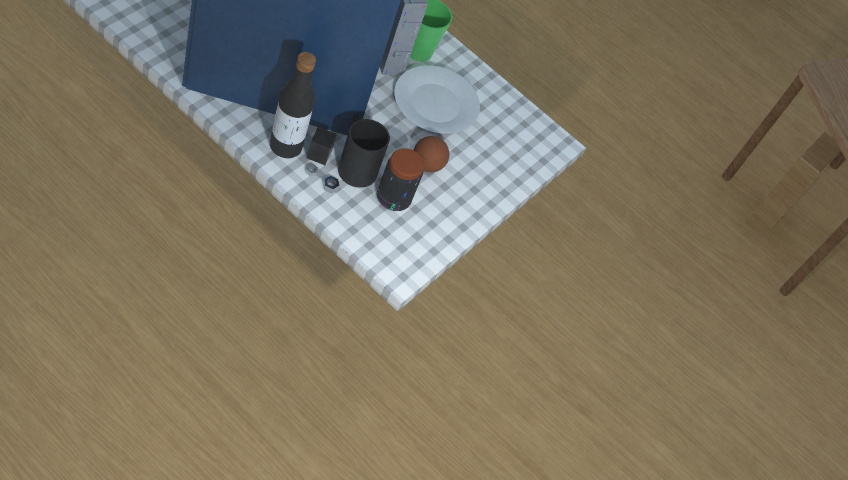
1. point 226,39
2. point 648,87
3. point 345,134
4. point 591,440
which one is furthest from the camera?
point 648,87

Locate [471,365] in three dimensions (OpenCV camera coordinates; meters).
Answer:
(0.112, 0.295, 2.711)

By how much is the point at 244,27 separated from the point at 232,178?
0.934 meters

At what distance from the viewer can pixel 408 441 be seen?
256.2 centimetres

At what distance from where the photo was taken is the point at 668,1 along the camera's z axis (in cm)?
362.4

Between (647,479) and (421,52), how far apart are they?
1134mm

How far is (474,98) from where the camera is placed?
223.3 cm

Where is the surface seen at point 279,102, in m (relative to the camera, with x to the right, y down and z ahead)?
(-0.247, -0.235, 1.967)

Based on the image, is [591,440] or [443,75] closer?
[443,75]

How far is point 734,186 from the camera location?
3248 millimetres

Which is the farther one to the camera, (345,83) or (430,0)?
(430,0)

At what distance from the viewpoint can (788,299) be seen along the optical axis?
3.066 m

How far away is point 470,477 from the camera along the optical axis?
255.1 centimetres

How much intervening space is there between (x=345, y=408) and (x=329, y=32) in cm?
97.1

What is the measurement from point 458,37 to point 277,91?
1336 mm

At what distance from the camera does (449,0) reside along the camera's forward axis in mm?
3380

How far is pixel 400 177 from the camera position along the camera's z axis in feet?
6.471
